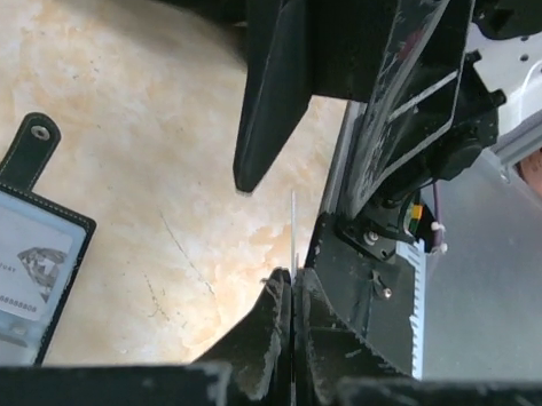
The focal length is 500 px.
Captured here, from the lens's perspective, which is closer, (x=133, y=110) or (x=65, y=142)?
(x=65, y=142)

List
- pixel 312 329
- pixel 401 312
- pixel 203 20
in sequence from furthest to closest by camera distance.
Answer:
pixel 203 20 > pixel 401 312 > pixel 312 329

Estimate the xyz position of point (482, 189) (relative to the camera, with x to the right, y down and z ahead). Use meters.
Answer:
(0.304, -0.020, 0.695)

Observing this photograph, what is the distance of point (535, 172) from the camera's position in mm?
801

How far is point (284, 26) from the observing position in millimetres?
190

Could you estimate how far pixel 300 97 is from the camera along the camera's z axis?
222 millimetres

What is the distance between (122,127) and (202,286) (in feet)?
0.43

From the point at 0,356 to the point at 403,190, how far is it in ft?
1.18

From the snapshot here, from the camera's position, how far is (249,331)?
95 millimetres

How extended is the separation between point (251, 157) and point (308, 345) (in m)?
0.10

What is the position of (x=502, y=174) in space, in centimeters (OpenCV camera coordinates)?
(36.9, -4.6, 77.0)

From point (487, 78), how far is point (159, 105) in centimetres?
26.7

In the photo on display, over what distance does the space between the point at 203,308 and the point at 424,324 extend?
229 mm

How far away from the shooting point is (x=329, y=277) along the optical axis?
1.339 ft

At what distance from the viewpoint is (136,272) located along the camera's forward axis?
1.017 feet

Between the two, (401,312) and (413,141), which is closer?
(413,141)

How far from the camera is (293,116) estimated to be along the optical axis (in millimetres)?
217

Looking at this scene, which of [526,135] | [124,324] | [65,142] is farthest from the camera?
[526,135]

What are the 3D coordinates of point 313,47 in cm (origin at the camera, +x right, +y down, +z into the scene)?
(1.9, -6.9, 22.2)

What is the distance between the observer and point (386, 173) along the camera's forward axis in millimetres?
191

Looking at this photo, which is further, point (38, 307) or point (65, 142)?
point (65, 142)

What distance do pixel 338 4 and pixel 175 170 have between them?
0.20 metres

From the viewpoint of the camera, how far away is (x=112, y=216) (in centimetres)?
32.0
